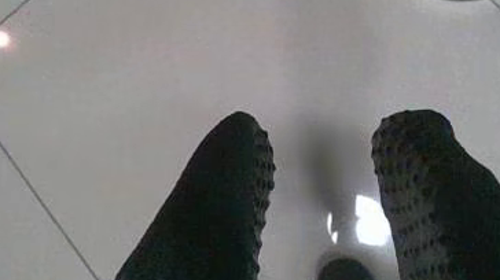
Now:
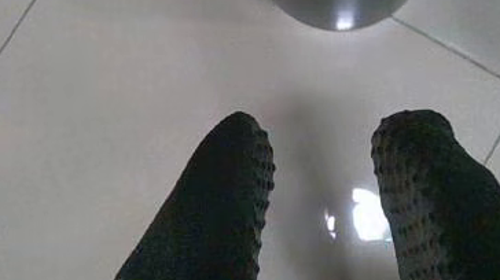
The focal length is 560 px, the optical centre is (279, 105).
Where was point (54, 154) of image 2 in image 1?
[132, 35]
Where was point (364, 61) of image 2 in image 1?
[452, 32]
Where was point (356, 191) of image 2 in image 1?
hidden
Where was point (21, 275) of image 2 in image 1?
[70, 136]
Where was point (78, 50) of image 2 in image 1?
out of view
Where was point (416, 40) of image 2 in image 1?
out of view
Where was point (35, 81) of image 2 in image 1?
out of view
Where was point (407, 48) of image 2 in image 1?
[496, 32]
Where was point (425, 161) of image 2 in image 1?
on the gripper
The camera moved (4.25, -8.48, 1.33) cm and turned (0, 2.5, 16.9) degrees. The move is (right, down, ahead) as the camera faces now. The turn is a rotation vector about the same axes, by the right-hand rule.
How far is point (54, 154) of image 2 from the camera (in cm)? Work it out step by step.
Match in image 1: (132, 35)
Lens distortion: small
With the camera's turn undone = (132, 35) rotated by (0, -2.5, -16.9) degrees = (92, 84)
Shift in y = 84 - 154 = -70 px
Pixels from centre = 84 - 105 = -21 px
Depth = (focal length * move down - pixels from centre * move ahead) / shift = (560 * (-8.48) - (-21) * 1.33) / (-70) = (-4748.8 - (-27.93)) / (-70) = -4720.87 / (-70) = 67.4 cm
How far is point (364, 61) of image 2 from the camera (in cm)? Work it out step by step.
Match in image 1: (452, 32)
Lens distortion: small
With the camera's turn undone = (452, 32) rotated by (0, -2.5, -16.9) degrees = (398, -10)
Shift in y = -10 - 61 = -71 px
Pixels from centre = -10 - 105 = -115 px
Depth = (focal length * move down - pixels from centre * move ahead) / shift = (560 * (-8.48) - (-115) * 1.33) / (-71) = (-4748.8 - (-152.95)) / (-71) = -4595.85 / (-71) = 64.7 cm
